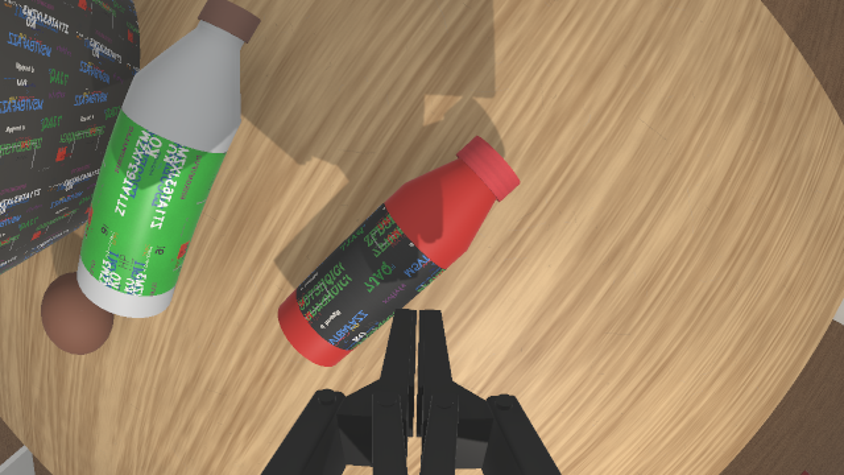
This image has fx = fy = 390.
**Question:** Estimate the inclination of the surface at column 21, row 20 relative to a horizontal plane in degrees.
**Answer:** 84 degrees

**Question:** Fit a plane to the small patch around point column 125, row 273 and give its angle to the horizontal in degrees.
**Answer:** 34 degrees

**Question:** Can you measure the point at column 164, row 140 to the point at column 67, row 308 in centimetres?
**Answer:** 14.0 cm

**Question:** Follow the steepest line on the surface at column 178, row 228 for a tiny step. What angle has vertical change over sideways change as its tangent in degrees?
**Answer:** 76 degrees

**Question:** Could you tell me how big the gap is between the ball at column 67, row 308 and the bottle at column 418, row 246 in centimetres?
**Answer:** 13.5 cm

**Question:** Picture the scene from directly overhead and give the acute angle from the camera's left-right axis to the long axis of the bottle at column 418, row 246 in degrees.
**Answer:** 43 degrees

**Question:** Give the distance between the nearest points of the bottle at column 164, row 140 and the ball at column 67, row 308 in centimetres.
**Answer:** 2.7 cm

